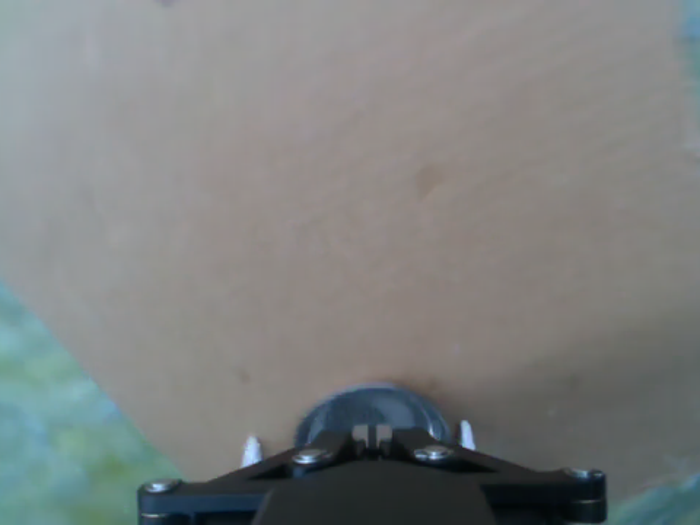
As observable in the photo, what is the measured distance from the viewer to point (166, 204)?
0.298 metres

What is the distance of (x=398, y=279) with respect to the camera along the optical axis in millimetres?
322

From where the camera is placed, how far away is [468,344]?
1.115 feet

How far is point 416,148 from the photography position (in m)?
0.296

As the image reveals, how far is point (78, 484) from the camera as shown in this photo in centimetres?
35.7

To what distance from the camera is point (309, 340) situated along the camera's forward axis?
33.1 cm

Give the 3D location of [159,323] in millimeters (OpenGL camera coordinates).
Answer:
(-91, -29, -321)

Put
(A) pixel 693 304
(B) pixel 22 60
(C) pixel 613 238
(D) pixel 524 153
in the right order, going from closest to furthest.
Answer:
(B) pixel 22 60 < (D) pixel 524 153 < (C) pixel 613 238 < (A) pixel 693 304

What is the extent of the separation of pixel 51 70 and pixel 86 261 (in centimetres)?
8.4

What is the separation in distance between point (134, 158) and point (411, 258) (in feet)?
0.435

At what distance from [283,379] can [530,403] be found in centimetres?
13.5

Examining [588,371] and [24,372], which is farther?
[588,371]

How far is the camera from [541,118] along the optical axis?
0.295m

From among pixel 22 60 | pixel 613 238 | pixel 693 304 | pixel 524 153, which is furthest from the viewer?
pixel 693 304

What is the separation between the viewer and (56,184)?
11.44 inches

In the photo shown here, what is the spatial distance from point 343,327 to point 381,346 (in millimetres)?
23

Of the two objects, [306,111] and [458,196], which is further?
[458,196]

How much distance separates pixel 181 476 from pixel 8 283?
0.132 metres

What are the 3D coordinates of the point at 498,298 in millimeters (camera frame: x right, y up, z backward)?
(75, -18, -330)

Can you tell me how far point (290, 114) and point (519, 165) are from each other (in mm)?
108

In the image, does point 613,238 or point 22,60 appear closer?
point 22,60

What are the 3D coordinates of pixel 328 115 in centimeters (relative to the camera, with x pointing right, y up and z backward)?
(-0.9, 6.4, -28.7)

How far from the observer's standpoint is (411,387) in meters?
0.347
